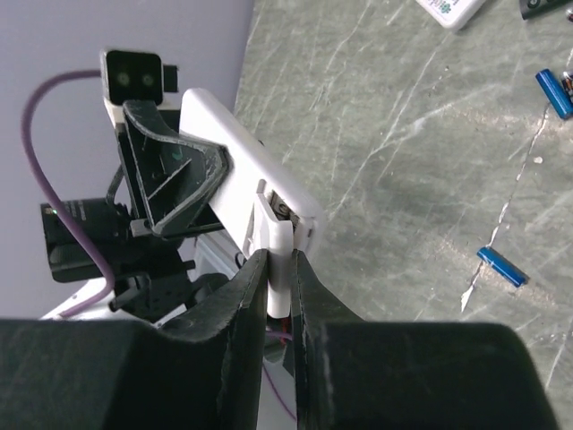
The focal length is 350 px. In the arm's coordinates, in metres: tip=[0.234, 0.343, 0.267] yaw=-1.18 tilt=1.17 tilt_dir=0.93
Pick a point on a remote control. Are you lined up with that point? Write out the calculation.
Remote control: at (452, 13)
Going straight down, the gripper lands at: (511, 240)
Offset right in the picture ≈ -0.037 m
Offset up in the picture ≈ 0.212 m
Picture right, in the arm's axes = (cos(yaw), sin(yaw)) = (cos(-1.18), sin(-1.18)) = (0.381, -0.925)
Picture up, in the arm's axes = (-sin(yaw), cos(yaw)) = (0.925, 0.381)
Move = offset right × picture right + offset up × picture up = -0.037 × (0.381, -0.925) + 0.212 × (0.925, 0.381) = (0.182, 0.115) m
New position = tip + move = (0.234, 0.343) + (0.182, 0.115) = (0.416, 0.458) m
Length of the move = √(0.182² + 0.115²) = 0.215 m
Lined up (within 0.02 m)? 0.215 ≥ 0.02, so no
